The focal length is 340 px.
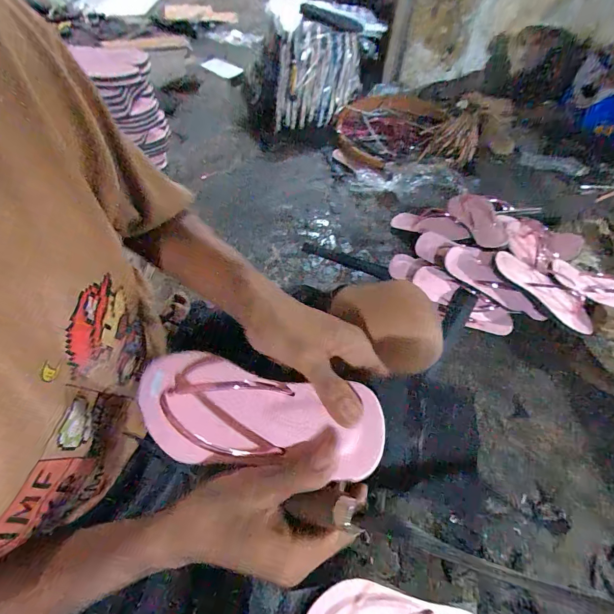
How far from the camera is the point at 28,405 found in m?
0.23

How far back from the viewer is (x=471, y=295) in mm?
768

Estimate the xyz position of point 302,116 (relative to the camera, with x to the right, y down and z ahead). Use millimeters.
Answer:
(-16, -725, 1303)

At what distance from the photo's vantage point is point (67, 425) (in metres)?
0.27

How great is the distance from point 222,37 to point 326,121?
107.4 centimetres

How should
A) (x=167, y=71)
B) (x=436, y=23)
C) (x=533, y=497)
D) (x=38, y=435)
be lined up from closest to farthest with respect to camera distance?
1. (x=38, y=435)
2. (x=533, y=497)
3. (x=436, y=23)
4. (x=167, y=71)

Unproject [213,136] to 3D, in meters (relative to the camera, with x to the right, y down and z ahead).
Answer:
(-0.349, -0.635, 1.279)

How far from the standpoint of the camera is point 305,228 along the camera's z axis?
99.7 cm

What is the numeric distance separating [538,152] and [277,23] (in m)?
1.08

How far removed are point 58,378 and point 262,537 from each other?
18.3 cm

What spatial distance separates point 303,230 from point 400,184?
0.39m

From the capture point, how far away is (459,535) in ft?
1.89

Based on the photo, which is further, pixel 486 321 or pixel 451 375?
pixel 486 321

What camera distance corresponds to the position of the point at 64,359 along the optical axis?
0.25 metres

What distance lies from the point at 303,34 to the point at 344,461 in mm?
1502

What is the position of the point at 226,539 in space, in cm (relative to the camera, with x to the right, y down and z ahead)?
(-5.5, 16.0, 23.6)

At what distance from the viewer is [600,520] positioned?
0.59 metres

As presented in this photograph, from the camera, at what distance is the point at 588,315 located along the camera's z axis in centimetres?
71.2

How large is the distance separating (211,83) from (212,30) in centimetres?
68.0

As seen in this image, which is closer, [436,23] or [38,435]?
[38,435]

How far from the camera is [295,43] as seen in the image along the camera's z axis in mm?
1161

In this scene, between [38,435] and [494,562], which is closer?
[38,435]

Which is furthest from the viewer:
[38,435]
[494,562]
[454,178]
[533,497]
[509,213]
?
[454,178]
